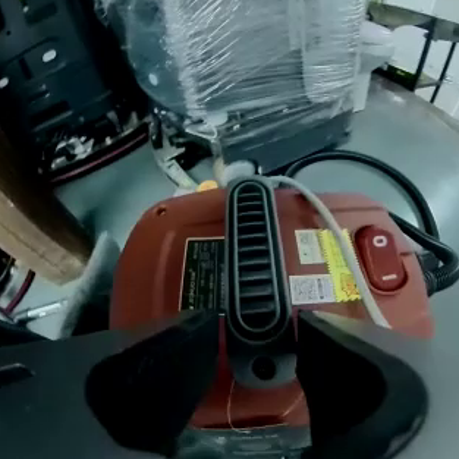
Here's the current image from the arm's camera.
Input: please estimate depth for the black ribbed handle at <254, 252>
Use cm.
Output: about 11.7 centimeters
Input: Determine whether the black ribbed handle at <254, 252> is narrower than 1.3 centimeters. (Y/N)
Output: N
